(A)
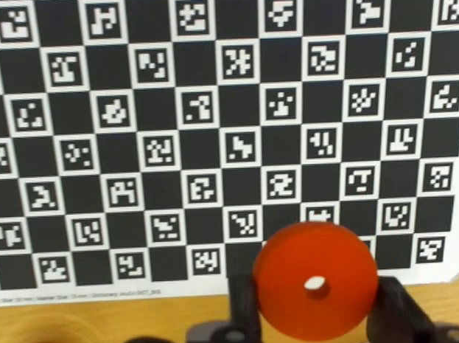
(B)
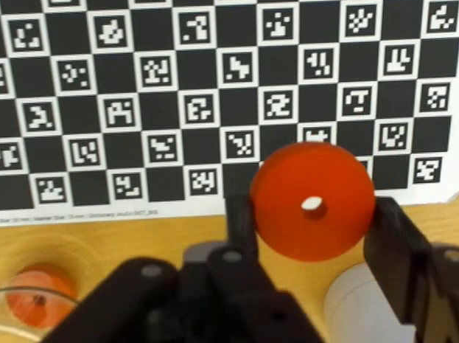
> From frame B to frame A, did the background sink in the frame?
Yes
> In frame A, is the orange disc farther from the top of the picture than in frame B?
Yes
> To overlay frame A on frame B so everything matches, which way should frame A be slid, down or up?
Up
